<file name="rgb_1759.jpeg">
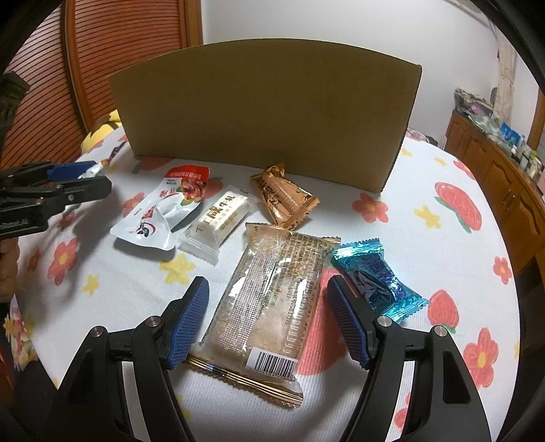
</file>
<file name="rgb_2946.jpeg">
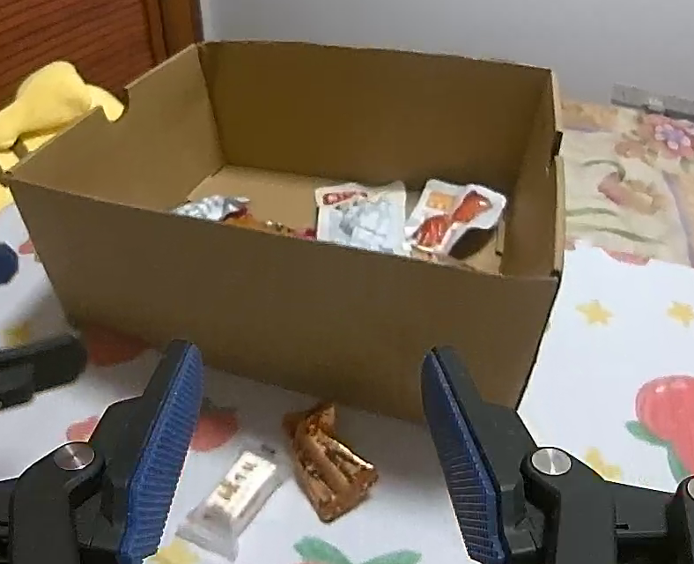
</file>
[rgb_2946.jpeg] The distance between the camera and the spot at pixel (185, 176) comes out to 0.440 meters.
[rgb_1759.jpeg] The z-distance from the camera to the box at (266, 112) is 0.143 meters.
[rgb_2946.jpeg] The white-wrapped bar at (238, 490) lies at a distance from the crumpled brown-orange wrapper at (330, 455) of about 0.047 meters.
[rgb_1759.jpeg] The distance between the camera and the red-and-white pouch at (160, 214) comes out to 0.138 meters.
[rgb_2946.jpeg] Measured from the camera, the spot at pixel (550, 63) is 1.754 meters away.
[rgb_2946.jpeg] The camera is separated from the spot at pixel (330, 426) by 0.262 meters.
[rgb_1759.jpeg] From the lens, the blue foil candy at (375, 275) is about 0.100 meters away.
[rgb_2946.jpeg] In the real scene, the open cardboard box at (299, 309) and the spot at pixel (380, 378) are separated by 0.053 meters, point to point.
